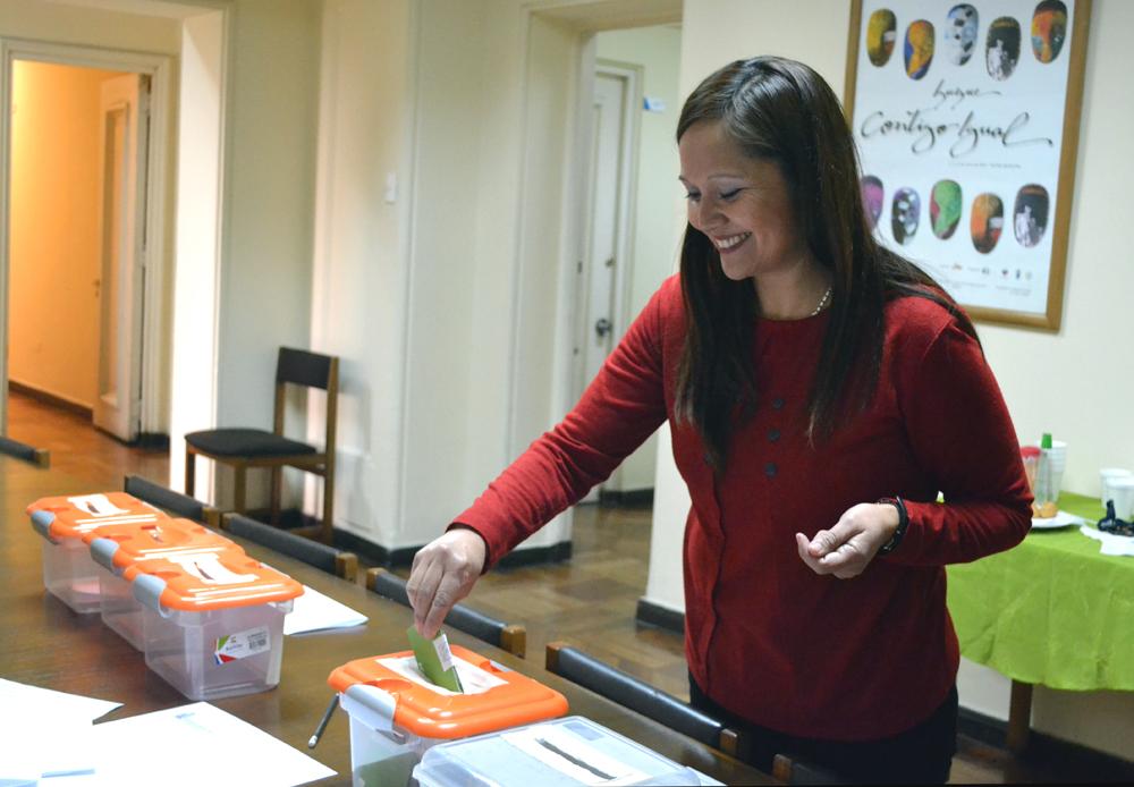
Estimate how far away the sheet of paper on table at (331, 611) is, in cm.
198.3
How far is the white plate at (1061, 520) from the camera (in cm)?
320.5
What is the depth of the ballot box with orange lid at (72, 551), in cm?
204.7
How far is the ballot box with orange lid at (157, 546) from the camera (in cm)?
189.6
